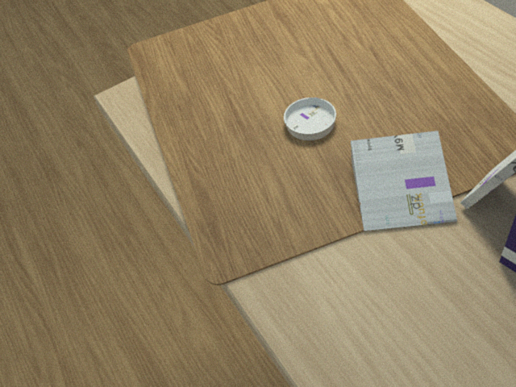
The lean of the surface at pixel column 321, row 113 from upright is 90°.
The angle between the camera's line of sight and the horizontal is 50°.
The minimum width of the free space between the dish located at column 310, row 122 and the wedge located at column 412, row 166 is 4.4 cm.
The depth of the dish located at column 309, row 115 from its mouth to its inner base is 1.0 cm.
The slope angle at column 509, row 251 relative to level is 90°.
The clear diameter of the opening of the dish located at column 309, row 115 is 5.7 cm.
